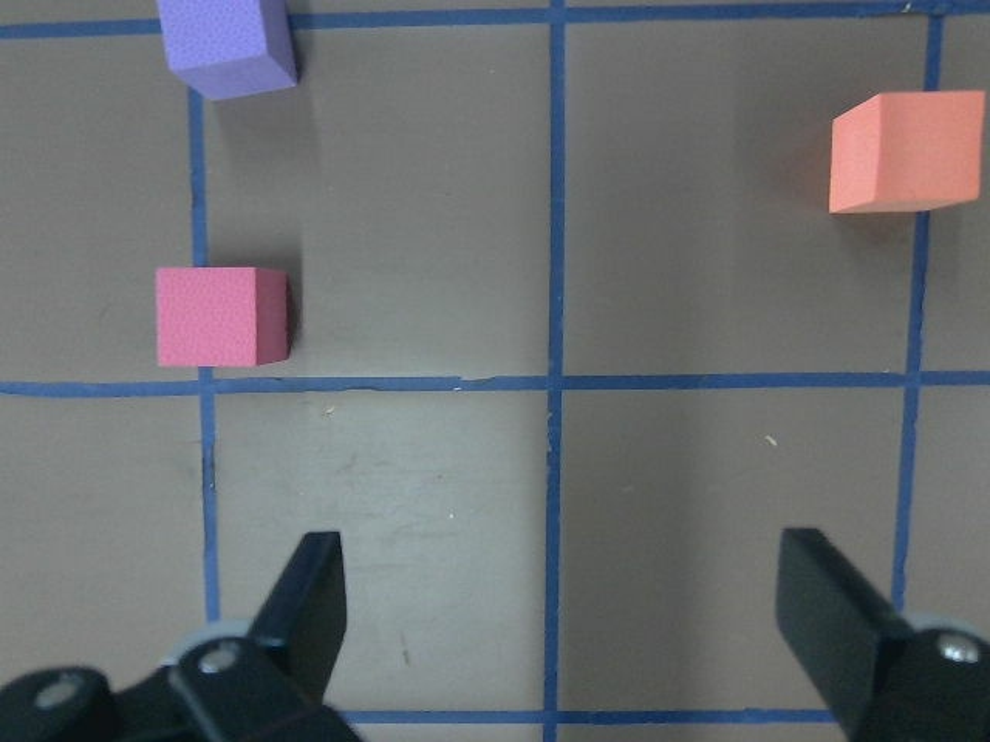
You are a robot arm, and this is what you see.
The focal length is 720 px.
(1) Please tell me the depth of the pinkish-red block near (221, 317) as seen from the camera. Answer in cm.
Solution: 43.7 cm
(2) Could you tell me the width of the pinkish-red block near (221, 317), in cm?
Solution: 8.0 cm
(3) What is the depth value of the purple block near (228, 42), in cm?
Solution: 41.2 cm
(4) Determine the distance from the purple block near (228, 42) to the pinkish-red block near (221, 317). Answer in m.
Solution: 0.158 m
